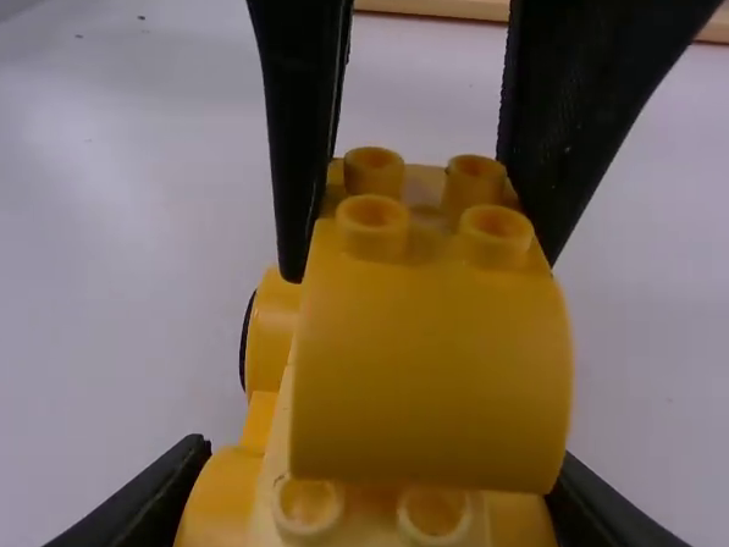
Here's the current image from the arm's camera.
Question: Which is nearest the camera out of the spot at pixel (x=727, y=282) and the spot at pixel (x=447, y=259)?
Answer: Looks like the spot at pixel (x=447, y=259).

Question: How far does the camera sit from the spot at pixel (x=130, y=261)?
Answer: 15.3cm, roughly.

Question: Please report the distance between the lens and the yellow car at (x=368, y=543).
Answer: I'd say 5.9cm.

Question: Which is further off, the spot at pixel (x=431, y=344) or the spot at pixel (x=625, y=474)?
Answer: I'd go with the spot at pixel (x=625, y=474).

Question: What's the distance between the yellow car at (x=368, y=543) and the spot at pixel (x=431, y=344)?
Answer: My estimate is 2.7cm.

Question: Using depth, how far is the spot at pixel (x=402, y=22) from the spot at pixel (x=585, y=40)?
Answer: They're about 32.6cm apart.

Question: Please determine whether the spot at pixel (x=585, y=40) is closer to the camera than the spot at pixel (x=402, y=22). Yes or no?
Answer: yes

